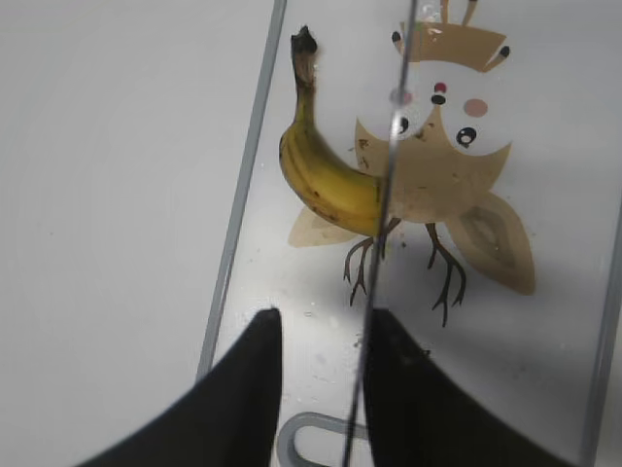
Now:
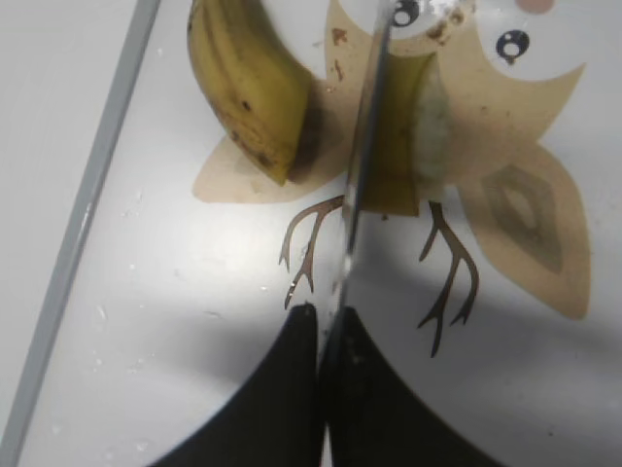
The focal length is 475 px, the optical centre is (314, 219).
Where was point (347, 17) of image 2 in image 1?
[367, 132]
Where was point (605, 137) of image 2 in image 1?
[531, 183]
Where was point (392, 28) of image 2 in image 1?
[394, 136]
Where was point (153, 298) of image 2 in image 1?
[271, 307]
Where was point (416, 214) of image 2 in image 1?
[422, 241]
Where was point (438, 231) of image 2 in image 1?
[437, 250]
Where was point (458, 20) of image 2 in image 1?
[431, 126]
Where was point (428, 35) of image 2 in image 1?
[415, 136]
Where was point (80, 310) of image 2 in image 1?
[230, 319]
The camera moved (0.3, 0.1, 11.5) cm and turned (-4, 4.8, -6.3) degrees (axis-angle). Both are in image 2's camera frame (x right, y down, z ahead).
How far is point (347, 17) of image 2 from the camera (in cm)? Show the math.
In image 1: (367, 132)
Lens distortion: small
Without the rotation = (367, 132) rotated by (4, -4.8, 6.3) degrees = (339, 102)
Disparity in y = 102 - 17 = 85 px
Pixels from centre = 102 - 219 = -117 px
Depth = (focal length · move down - pixels from centre · move ahead) / disparity = (475 · 0.1 - (-117) · 11.5) / 85 = (47.5 - (-1345.5)) / 85 = 1393 / 85 = 16.4 cm
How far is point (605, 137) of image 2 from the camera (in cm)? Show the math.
In image 1: (531, 183)
Lens distortion: small
Without the rotation = (531, 183) rotated by (4, -4.8, 6.3) degrees = (490, 173)
Disparity in x = 490 - 605 = -115 px
Pixels from centre = 490 - 314 = 176 px
Depth = (focal length · move right - pixels from centre · move ahead) / disparity = (475 · 0.3 - 176 · 11.5) / (-115) = (142.5 - 2024) / (-115) = -1881.5 / (-115) = 16.4 cm
